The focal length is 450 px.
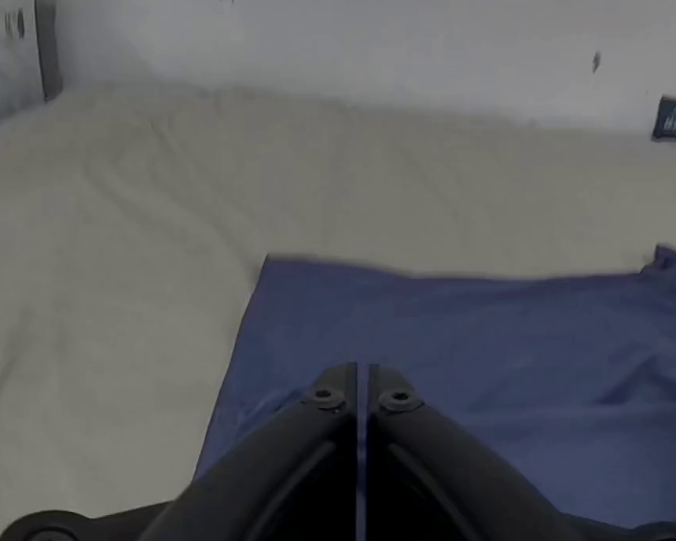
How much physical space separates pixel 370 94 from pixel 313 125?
30.4 centimetres

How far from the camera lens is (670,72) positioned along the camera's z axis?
88.4 cm

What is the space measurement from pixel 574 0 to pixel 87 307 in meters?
1.148

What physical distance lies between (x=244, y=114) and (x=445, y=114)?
465 mm

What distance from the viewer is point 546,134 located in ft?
2.971

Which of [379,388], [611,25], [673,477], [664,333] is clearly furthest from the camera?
[611,25]

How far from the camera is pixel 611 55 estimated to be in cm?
89.8

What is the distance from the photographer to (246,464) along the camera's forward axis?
0.246ft

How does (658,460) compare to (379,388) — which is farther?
(658,460)

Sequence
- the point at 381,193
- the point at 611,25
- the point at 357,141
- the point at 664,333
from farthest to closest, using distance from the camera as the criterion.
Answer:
the point at 611,25
the point at 357,141
the point at 381,193
the point at 664,333

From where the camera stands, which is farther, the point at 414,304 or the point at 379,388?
the point at 414,304

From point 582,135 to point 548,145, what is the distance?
169 mm

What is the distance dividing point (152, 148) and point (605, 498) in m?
0.765

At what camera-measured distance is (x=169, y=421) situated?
318 millimetres

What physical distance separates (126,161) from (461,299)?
0.542 m

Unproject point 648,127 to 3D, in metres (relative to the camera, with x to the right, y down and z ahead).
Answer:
(0.849, -0.350, 0.983)

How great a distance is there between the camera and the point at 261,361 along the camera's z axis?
36.9cm

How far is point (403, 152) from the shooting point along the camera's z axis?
0.760 m

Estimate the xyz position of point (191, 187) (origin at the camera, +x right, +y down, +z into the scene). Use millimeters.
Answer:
(-206, -109, 599)

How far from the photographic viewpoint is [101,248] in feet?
1.551

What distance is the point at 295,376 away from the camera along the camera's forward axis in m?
0.359

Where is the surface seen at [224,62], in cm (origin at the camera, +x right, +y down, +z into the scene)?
(-31.3, -54.1, 108.1)

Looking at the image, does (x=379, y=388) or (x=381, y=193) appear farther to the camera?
(x=381, y=193)
